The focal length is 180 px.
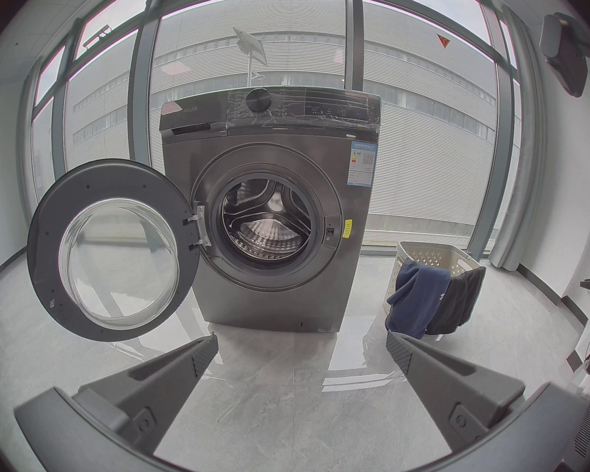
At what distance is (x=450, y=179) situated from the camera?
115.2 centimetres

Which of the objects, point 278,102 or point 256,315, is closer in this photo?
point 278,102

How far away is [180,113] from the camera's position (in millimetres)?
373

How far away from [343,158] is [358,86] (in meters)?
0.81

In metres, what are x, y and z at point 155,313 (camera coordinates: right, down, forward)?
(-0.342, 0.184, 0.345)

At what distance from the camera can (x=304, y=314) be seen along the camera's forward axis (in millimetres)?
637

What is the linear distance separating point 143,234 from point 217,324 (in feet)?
1.76

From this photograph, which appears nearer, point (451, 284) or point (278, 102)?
point (278, 102)

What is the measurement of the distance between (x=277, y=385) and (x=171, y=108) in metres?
0.90

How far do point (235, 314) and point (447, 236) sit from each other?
1835mm

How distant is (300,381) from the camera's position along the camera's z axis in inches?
19.72

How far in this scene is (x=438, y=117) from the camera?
95.9 centimetres

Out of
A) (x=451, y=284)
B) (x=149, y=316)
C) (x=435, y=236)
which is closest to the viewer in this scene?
(x=149, y=316)

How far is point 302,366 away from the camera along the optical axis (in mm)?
558

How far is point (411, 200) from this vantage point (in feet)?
4.07

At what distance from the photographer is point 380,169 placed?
3.819 ft

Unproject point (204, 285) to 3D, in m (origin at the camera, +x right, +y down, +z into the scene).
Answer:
(-0.333, 0.179, 0.606)

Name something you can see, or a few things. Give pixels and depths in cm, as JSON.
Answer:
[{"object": "washing machine", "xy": [277, 302], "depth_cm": 61.4}]
